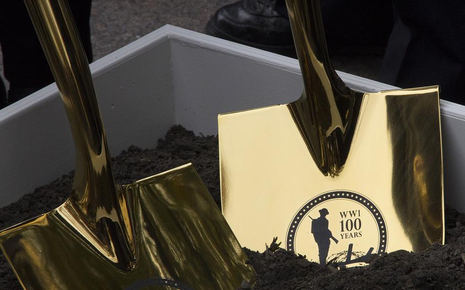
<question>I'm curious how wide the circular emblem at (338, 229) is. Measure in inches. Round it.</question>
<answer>4 in</answer>
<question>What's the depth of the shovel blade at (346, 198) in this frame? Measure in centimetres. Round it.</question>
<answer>92 cm</answer>
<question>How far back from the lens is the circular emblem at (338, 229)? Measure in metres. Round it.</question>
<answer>0.91 m</answer>
